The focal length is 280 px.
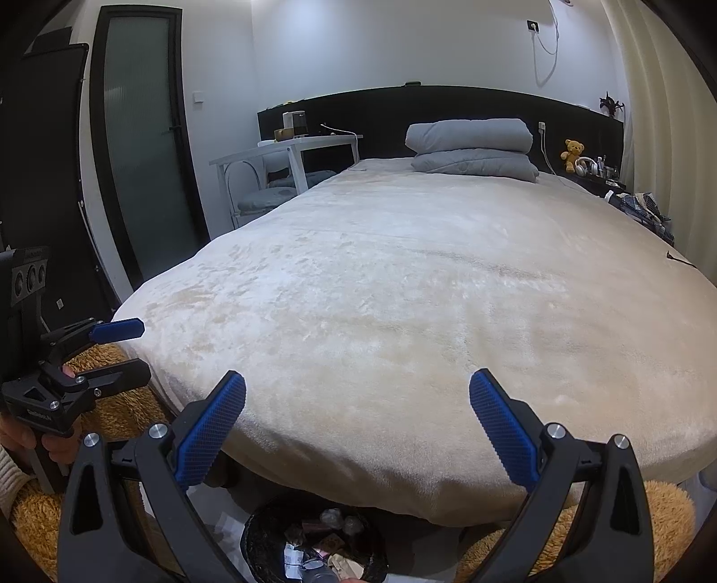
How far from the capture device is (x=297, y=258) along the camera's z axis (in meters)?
0.468

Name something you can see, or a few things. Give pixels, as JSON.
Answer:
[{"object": "dark bedside shelf", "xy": [601, 184]}]

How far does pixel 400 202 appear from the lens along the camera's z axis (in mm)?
728

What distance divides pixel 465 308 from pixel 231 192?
164.3cm

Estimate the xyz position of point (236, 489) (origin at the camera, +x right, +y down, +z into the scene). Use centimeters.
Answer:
(-30.4, 49.1, 52.9)

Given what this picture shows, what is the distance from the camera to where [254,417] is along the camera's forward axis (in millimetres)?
237

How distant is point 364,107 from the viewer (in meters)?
1.675

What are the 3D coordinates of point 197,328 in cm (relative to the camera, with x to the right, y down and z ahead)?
(-21.3, 4.2, 32.7)

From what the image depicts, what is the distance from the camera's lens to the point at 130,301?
1.334ft

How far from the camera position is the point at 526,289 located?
315mm

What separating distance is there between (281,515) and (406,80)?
2.349 metres

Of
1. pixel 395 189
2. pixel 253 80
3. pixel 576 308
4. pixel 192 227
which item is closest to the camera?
pixel 576 308

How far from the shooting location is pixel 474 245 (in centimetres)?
44.2

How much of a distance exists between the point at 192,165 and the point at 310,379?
1.844 metres

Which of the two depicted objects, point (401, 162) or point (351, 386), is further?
point (401, 162)

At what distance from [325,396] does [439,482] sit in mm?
129

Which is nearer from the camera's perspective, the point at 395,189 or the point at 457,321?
the point at 457,321

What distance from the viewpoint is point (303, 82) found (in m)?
1.714
